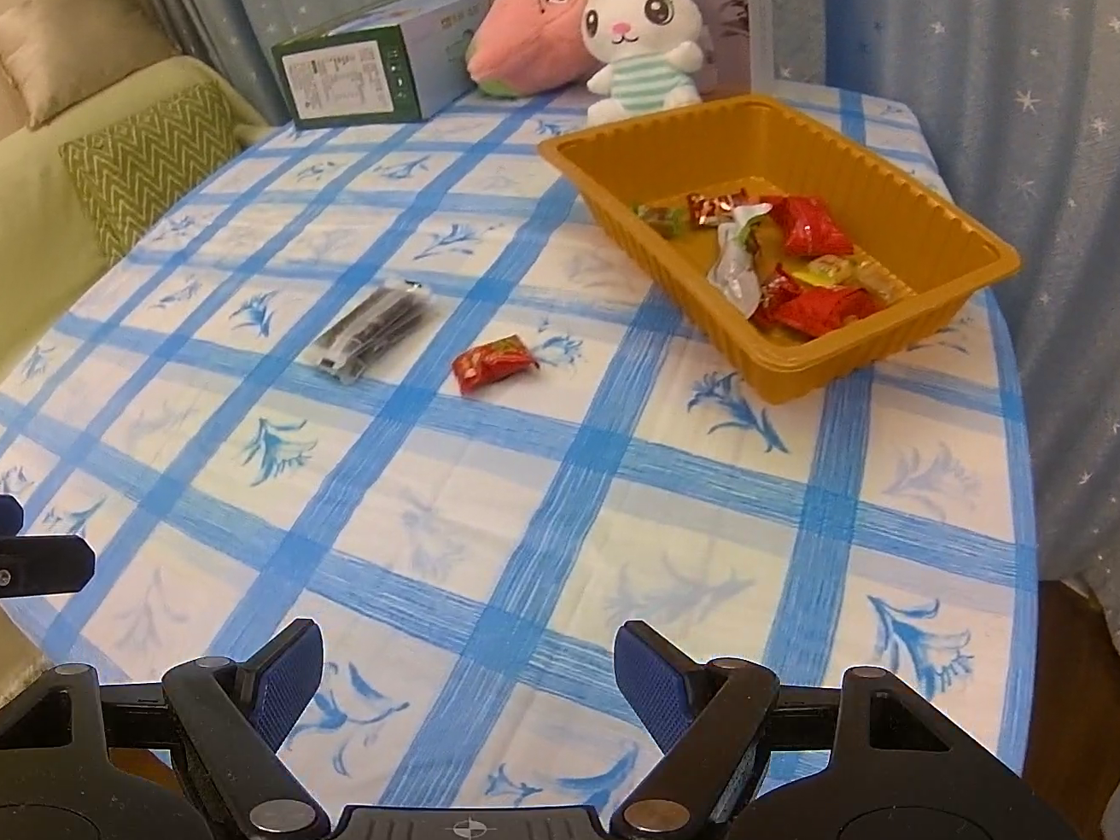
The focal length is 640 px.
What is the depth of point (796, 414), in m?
0.309
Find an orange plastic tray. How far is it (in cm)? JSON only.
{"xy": [757, 144], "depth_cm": 43.3}
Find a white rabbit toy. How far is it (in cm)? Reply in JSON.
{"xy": [643, 28], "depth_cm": 45.4}
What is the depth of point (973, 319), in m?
0.319
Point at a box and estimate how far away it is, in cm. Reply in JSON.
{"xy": [392, 59], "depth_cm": 60.6}
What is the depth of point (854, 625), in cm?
23.3
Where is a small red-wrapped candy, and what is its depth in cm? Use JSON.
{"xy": [487, 364], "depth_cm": 35.7}
